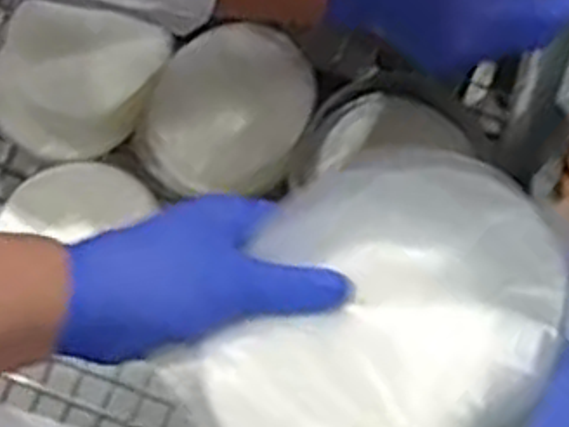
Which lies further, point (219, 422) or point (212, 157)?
point (212, 157)

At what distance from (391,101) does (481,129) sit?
0.256ft

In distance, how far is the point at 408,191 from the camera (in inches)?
20.27

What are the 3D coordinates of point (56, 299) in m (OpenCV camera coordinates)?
(-0.098, 0.037, 0.474)

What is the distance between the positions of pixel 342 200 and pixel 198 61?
0.403 m

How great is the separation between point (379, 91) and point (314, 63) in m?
0.059

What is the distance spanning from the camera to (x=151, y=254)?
50.0 centimetres

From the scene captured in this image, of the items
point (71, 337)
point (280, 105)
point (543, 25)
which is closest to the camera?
point (71, 337)

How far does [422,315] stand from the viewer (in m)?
0.518

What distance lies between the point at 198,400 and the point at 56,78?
46.6 centimetres

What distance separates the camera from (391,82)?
0.874m

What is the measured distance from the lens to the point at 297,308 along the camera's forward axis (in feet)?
1.692

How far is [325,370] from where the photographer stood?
0.506 meters

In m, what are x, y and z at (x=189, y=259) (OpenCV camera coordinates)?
(-0.044, 0.021, 0.508)

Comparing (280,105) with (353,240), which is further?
(280,105)

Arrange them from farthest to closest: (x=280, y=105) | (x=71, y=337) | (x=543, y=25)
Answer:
(x=280, y=105) → (x=543, y=25) → (x=71, y=337)

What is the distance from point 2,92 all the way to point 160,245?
0.450 metres

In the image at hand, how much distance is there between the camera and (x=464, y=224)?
51.4 centimetres

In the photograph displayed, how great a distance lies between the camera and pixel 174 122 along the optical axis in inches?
35.56

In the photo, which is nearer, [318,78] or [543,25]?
[543,25]

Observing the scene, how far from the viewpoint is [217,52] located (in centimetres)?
88.9

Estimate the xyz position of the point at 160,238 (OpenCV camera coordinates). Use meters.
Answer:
(-0.057, 0.011, 0.503)

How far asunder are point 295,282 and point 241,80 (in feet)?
1.333
